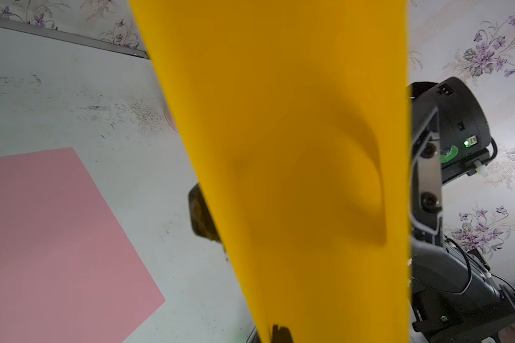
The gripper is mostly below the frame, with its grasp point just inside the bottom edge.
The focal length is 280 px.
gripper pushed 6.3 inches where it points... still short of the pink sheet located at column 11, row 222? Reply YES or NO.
YES.

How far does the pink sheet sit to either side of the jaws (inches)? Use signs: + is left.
13.6

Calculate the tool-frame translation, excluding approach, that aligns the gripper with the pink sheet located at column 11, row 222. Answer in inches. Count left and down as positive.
13.6, 4.7

